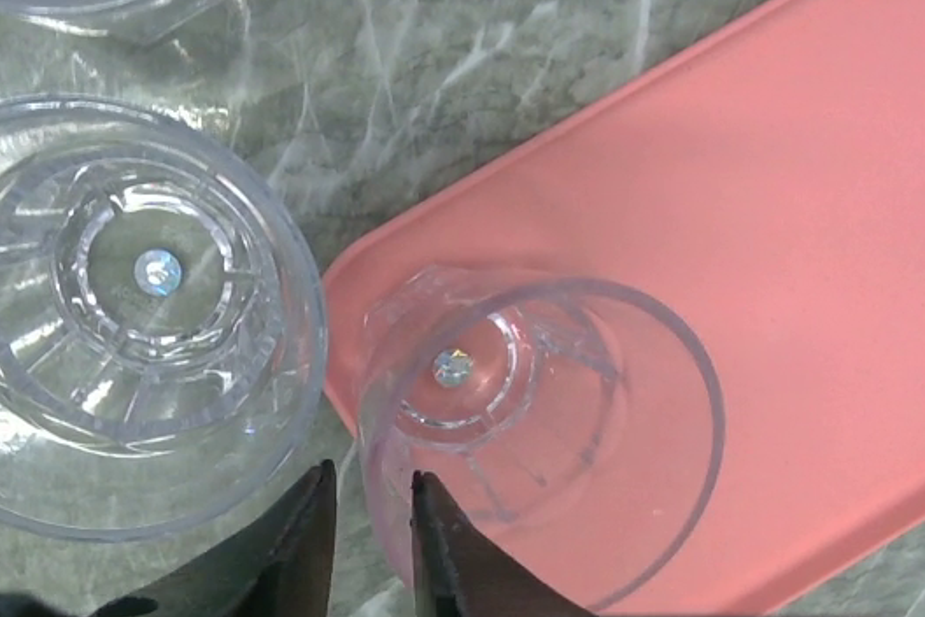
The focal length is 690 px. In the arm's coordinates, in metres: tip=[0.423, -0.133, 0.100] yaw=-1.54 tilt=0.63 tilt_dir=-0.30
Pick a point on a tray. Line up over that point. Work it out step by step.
Tray: at (789, 241)
Spot straight below the gripper: (328, 388)
Offset right in the picture ~ 0.166 m
Offset up in the picture ~ 0.046 m
Picture right, in the arm's axes = (cos(yaw), sin(yaw)) = (cos(-1.54), sin(-1.54)) = (0.031, -1.000)
Picture up, in the arm's axes = (-sin(yaw), cos(yaw)) = (1.000, 0.031)
Move = offset right * picture right + offset up * picture up = 0.166 * (0.031, -1.000) + 0.046 * (1.000, 0.031) = (0.051, -0.165) m
Target = tip + move = (0.423, -0.133) + (0.051, -0.165) = (0.474, -0.298) m
Distance to move = sqrt(0.051**2 + (-0.165)**2) = 0.173 m
Lined up before moving (within 0.02 m)? 0.173 >= 0.02, so no
